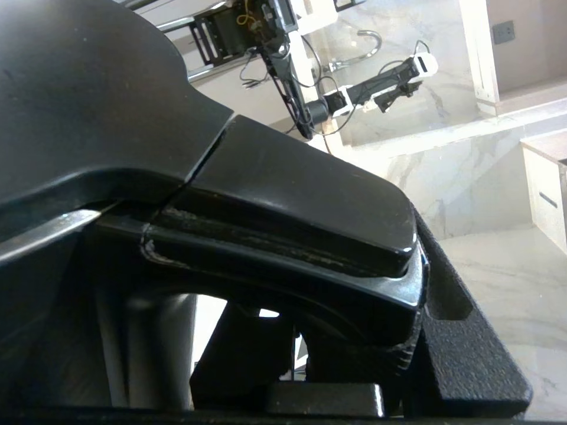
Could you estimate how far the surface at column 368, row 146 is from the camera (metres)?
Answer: approximately 1.75 m
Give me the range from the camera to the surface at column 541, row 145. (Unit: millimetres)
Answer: approximately 1221 mm
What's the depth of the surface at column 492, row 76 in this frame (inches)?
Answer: approximately 60 in
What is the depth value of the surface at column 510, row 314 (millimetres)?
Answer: approximately 974 mm
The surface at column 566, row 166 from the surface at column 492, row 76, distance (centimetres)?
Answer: approximately 64 cm
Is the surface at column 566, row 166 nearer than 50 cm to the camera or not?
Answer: no
